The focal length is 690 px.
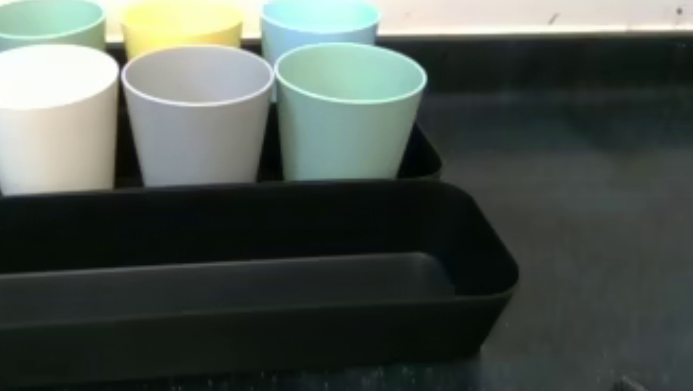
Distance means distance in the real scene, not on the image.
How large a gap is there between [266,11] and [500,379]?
258mm

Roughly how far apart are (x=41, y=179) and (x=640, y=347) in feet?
0.956

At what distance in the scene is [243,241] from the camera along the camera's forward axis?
340 millimetres

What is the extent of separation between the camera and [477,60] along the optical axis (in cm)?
52.5

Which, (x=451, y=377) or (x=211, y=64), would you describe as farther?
(x=211, y=64)

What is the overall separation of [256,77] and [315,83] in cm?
3.9

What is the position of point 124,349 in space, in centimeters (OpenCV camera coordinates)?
(-8.6, 6.0, 25.9)

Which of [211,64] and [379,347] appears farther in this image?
[211,64]

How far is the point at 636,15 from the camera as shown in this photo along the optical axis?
55.6 centimetres

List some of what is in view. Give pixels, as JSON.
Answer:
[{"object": "empty black tray", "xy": [192, 302]}]

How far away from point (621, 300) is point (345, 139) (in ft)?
0.517

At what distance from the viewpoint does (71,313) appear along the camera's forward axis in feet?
1.006

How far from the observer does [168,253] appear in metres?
0.335

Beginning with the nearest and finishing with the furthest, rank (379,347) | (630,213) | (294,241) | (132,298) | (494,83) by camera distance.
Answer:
(379,347)
(132,298)
(294,241)
(630,213)
(494,83)

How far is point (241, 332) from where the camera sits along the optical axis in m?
0.267

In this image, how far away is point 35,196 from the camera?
0.301m

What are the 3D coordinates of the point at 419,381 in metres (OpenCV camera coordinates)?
(0.030, 0.078, 0.299)

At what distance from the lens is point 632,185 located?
1.514ft
